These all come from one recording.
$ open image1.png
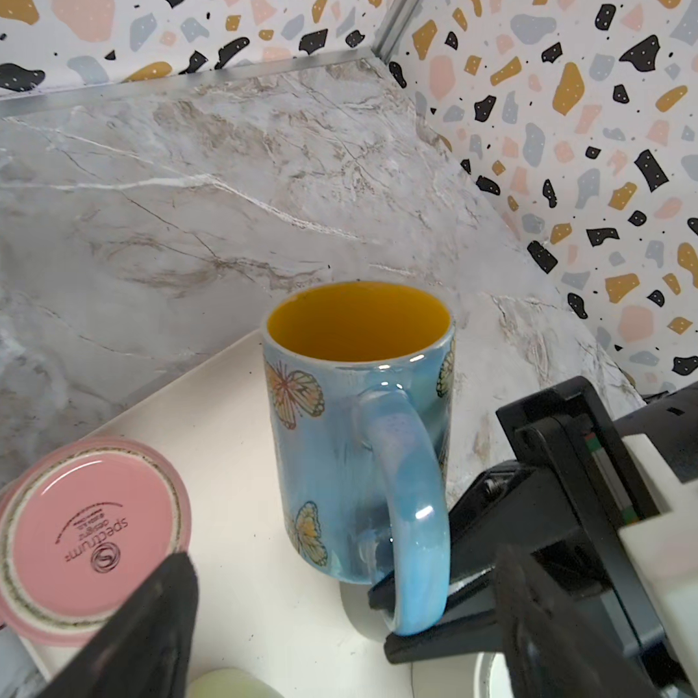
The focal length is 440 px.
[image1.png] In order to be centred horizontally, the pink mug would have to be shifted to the right.
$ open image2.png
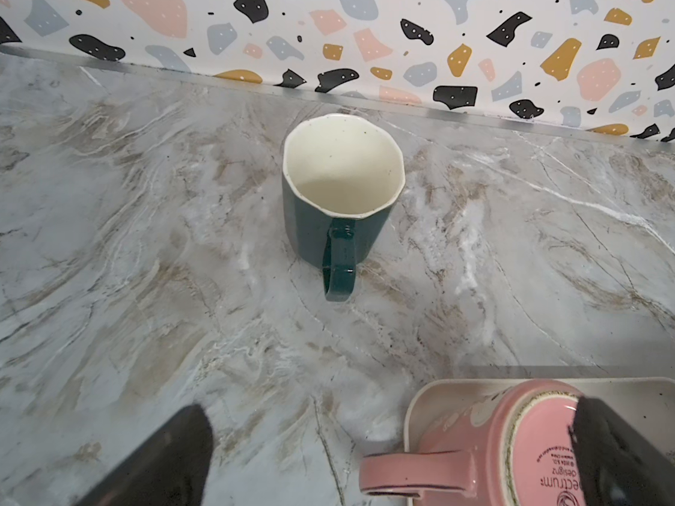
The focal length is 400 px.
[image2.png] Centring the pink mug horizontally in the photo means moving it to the left.
